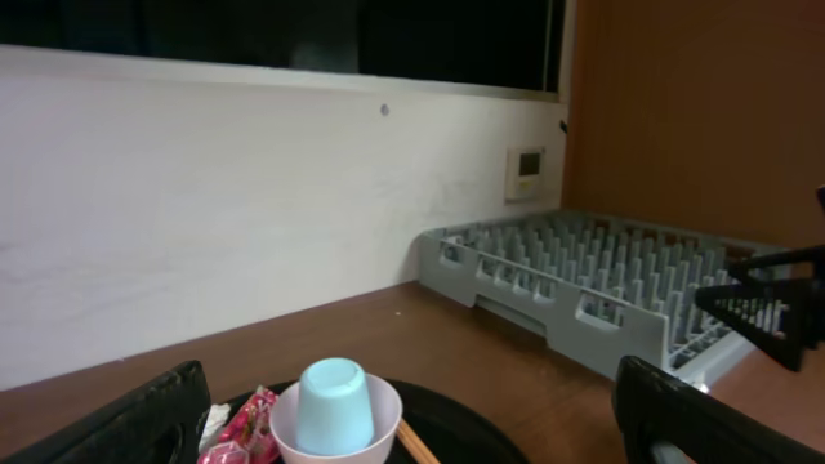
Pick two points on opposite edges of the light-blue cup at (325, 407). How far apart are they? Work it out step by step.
Physical size ≈ 6.2 cm
Opposite edges: (298, 407), (370, 407)
Apparent size = 370 − 298 = 72 px
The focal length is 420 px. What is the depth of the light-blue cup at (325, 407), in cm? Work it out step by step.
Depth = focal length × physical size ÷ apparent size = 420 × 6.2 ÷ 72 = 36.2 cm
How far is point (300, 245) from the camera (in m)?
0.678
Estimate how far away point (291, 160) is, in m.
0.641
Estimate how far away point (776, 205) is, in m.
0.780
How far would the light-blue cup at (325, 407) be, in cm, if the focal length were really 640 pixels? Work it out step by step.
Depth = focal length × physical size ÷ apparent size = 640 × 6.2 ÷ 72 = 55.1 cm
